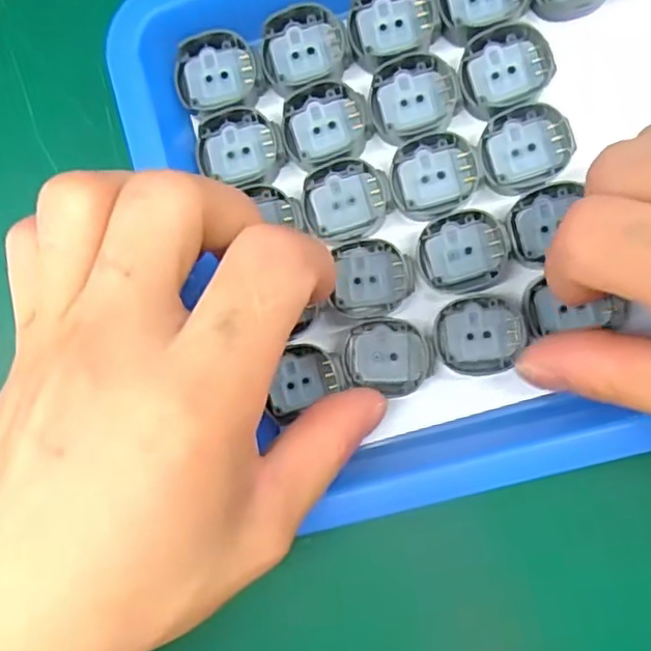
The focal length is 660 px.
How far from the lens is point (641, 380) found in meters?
0.167

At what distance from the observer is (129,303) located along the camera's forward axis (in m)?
0.143

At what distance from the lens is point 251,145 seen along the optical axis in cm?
21.5

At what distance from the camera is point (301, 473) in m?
0.171

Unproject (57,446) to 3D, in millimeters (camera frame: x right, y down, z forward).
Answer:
(-56, 25, 138)

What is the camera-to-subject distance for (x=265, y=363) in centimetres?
14.4

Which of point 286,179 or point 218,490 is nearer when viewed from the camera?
point 218,490

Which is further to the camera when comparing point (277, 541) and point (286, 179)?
point (286, 179)

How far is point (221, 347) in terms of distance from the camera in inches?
5.42

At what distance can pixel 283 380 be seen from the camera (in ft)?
0.698

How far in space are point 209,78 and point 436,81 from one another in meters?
0.074

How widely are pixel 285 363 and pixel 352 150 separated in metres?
0.073

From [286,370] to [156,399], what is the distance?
0.083 m

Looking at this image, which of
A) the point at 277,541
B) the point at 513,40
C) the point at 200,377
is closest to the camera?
the point at 200,377

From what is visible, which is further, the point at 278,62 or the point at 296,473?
the point at 278,62

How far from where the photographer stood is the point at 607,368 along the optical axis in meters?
0.173

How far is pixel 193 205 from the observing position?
154 mm

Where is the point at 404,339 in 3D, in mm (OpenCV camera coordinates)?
(26, 5, 211)

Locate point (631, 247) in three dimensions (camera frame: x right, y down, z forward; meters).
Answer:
(0.067, -0.017, 0.143)

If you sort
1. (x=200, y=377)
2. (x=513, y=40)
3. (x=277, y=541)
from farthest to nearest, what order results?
(x=513, y=40), (x=277, y=541), (x=200, y=377)

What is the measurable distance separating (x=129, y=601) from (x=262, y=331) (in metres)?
0.065

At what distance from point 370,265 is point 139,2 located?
0.109m
